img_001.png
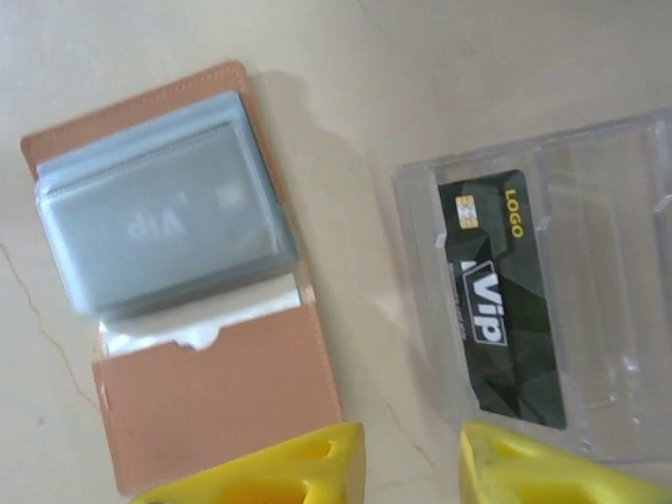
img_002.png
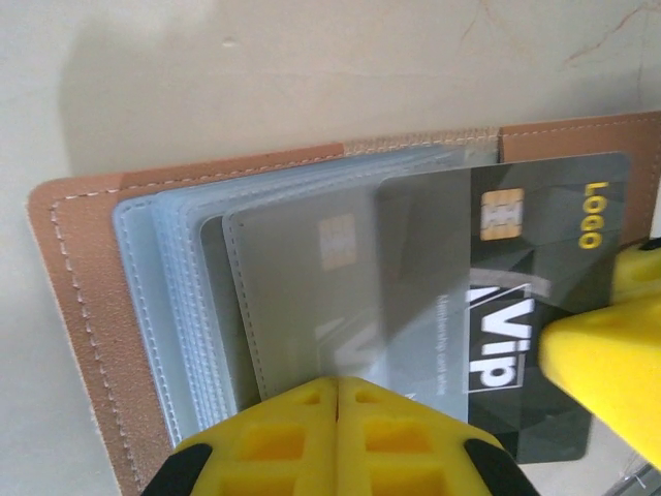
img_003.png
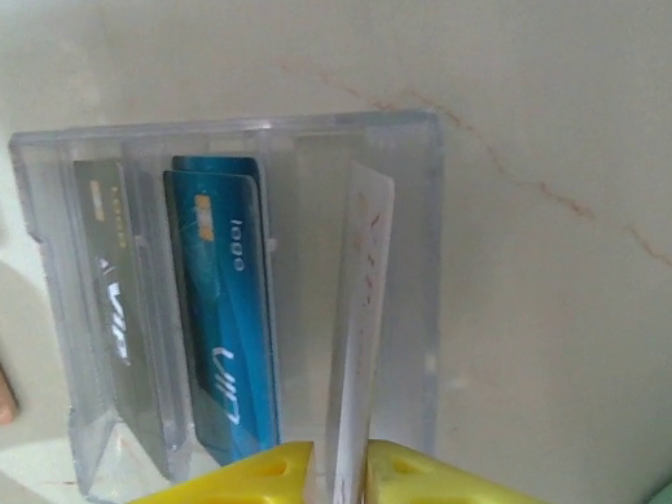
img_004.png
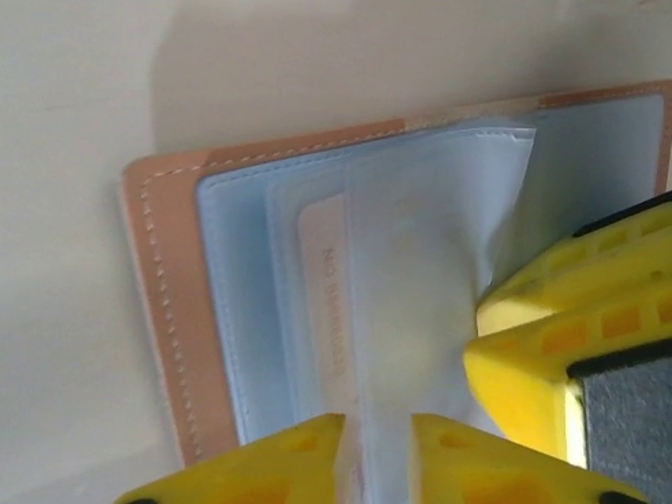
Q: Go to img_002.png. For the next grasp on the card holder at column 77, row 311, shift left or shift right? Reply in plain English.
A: Left for the card holder at column 77, row 311.
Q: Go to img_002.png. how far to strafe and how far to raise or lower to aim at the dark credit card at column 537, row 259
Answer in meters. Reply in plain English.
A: 0.04 meters to the right and 0.03 meters up to line up with the dark credit card at column 537, row 259.
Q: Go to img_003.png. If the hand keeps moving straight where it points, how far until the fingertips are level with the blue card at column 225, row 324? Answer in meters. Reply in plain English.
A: Around 0.04 meters to go.
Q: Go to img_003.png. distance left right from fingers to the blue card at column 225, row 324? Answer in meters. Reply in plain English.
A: Roughly 0.03 meters to the left.
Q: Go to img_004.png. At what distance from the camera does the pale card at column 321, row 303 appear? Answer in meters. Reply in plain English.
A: 0.12 meters, roughly.
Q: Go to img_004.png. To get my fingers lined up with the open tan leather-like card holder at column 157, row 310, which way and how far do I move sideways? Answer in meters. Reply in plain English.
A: Approximately 0.04 meters to the left.
